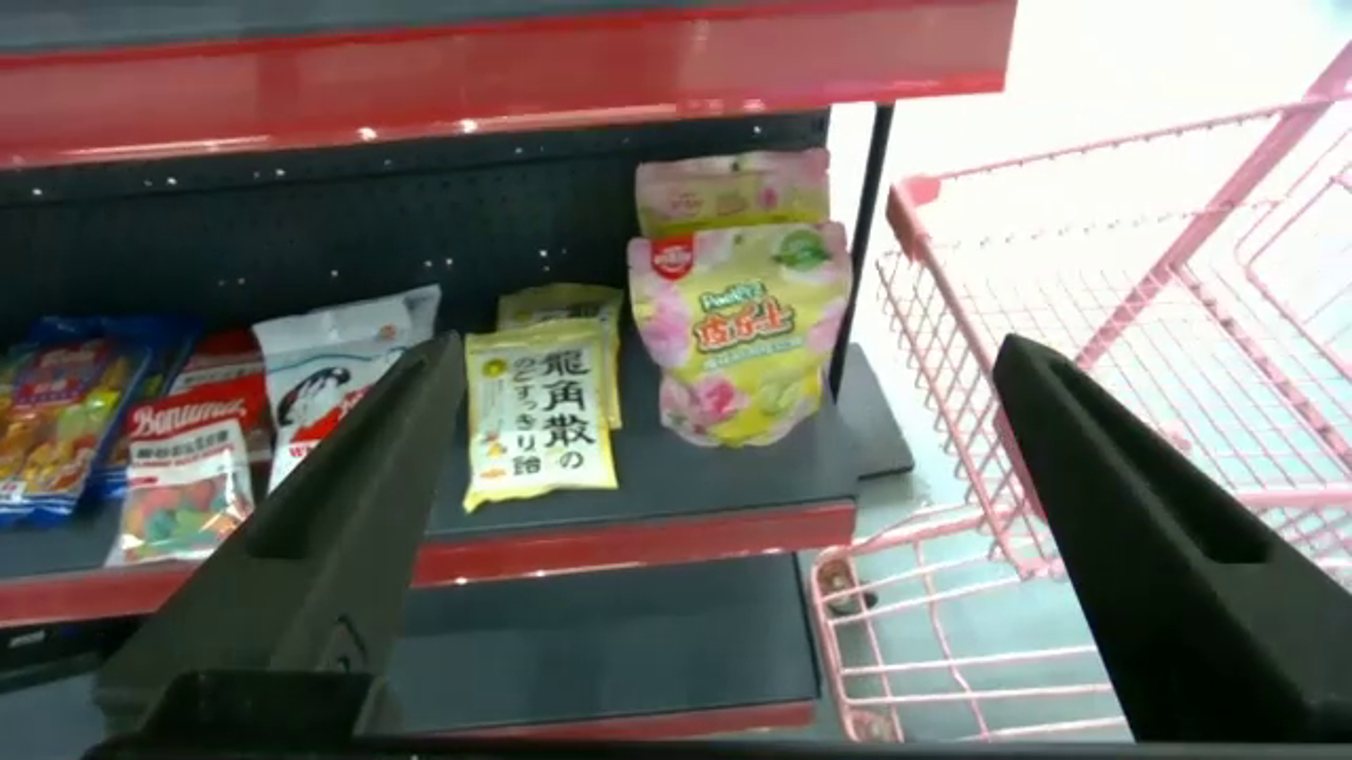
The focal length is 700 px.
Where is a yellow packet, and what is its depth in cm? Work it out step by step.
Position in the image: (533, 366)
Edge pixels: (470, 419), (603, 408)
Span in pixels = √((603 − 470)² + (419 − 408)²) = 133 px
True span ≈ 12.0 cm
Distance from the camera = focal length × true span / span in pixels = 700 × 12.0 / 133 = 63.2 cm
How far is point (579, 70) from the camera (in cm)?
26.9
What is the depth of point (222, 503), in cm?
59.6
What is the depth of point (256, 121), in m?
0.274
